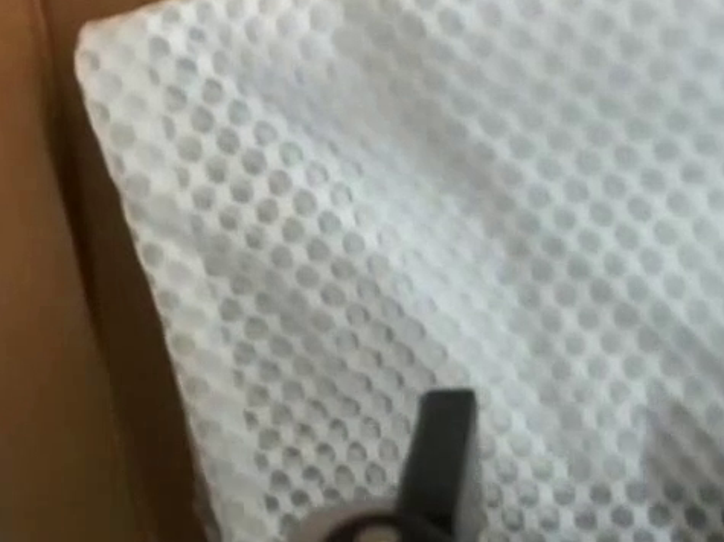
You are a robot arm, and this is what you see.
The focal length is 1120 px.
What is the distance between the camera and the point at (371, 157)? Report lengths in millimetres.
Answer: 216 mm
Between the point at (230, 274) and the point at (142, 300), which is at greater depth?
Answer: the point at (142, 300)
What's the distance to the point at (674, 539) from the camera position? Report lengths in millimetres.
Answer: 203 mm
